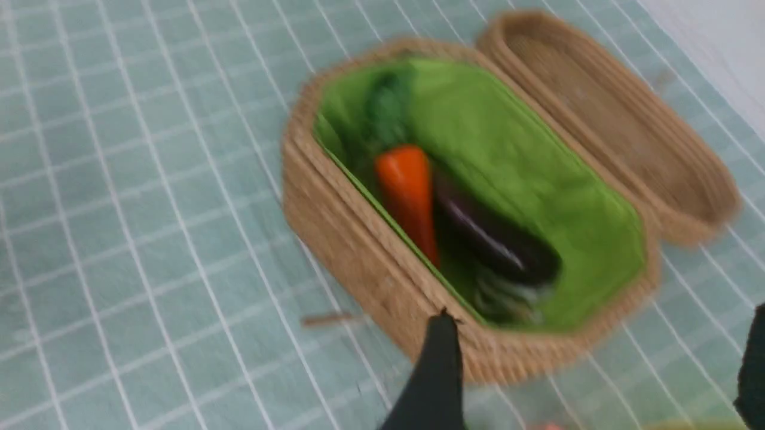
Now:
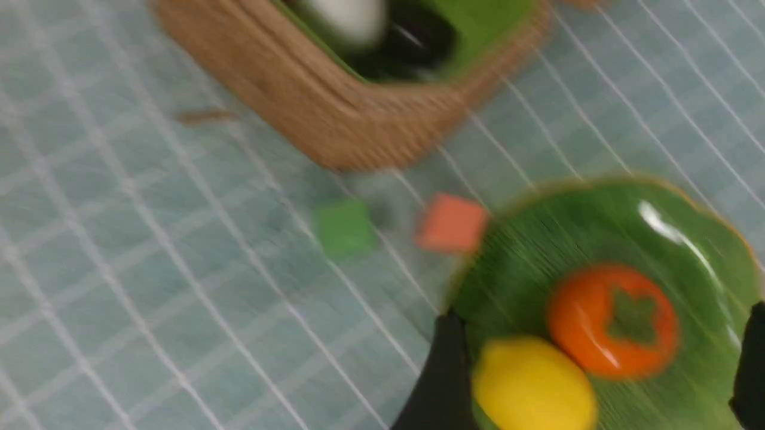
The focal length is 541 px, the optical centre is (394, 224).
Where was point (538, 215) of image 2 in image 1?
out of view
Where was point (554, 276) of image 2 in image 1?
out of view
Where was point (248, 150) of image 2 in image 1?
[359, 351]
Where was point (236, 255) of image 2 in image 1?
out of view
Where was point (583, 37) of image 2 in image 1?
[683, 268]
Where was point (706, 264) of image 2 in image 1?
out of view
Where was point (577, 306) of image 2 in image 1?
out of view
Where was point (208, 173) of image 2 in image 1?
[321, 371]
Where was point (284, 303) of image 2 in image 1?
out of view
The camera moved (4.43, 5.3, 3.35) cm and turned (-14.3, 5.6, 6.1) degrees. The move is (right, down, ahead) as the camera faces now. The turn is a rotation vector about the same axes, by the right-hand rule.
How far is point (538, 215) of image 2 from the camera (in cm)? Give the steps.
Match in image 1: out of view, so can't triangulate
Depth: about 40.1 cm
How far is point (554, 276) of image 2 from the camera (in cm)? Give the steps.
Match in image 1: out of view, so can't triangulate
Depth: about 41.4 cm
